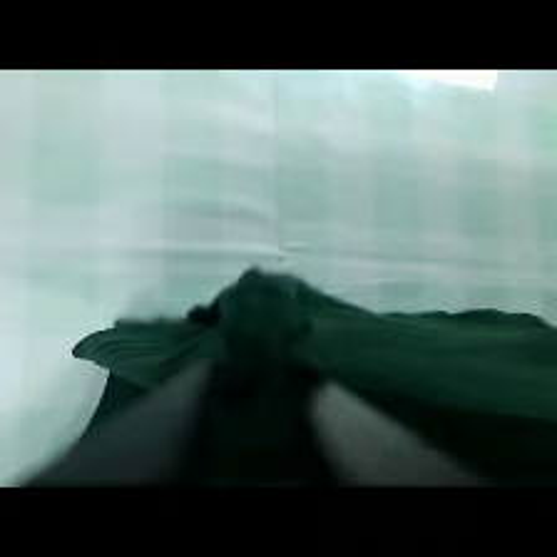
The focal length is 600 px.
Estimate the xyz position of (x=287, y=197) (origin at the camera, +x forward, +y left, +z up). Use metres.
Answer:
(0.397, -0.018, 0.060)

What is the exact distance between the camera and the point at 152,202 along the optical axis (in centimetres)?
36.3

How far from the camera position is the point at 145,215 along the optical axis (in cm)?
36.0

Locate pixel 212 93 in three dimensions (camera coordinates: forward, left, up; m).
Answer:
(0.388, 0.031, 0.127)

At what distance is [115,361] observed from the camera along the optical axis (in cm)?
33.6

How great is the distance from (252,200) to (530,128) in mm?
257

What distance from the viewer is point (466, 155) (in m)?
0.459

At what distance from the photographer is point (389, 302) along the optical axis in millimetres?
415

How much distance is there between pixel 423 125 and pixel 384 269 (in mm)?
119

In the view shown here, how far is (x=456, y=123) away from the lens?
1.507 feet

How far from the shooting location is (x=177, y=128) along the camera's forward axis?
0.375 metres

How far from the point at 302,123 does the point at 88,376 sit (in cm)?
21.9

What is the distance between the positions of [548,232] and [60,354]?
0.381 m

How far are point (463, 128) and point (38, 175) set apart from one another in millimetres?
314

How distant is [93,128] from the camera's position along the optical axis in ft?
1.166

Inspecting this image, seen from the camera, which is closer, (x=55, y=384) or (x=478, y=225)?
(x=55, y=384)

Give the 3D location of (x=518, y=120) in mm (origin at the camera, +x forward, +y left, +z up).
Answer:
(483, -209, 136)

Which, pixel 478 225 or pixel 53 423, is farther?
pixel 478 225

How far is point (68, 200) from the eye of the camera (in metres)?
0.344

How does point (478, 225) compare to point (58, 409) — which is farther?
point (478, 225)

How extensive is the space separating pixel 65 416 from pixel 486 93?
393 millimetres
